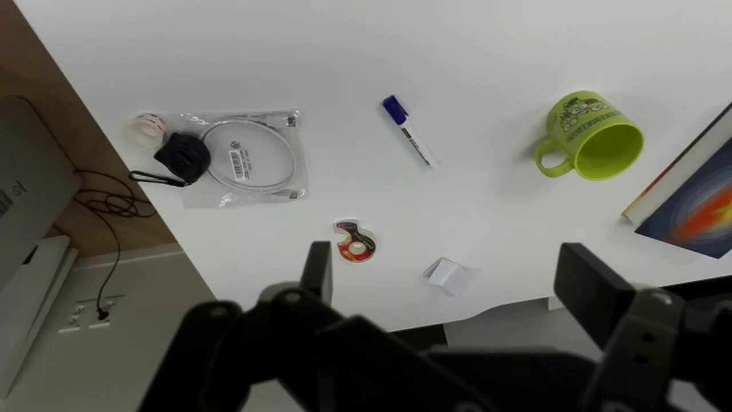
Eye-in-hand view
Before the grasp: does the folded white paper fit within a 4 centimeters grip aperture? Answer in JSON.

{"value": false}

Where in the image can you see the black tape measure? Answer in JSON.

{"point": [184, 157]}

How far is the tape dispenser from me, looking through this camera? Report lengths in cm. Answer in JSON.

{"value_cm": 71.5}

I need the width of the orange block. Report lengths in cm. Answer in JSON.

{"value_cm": null}

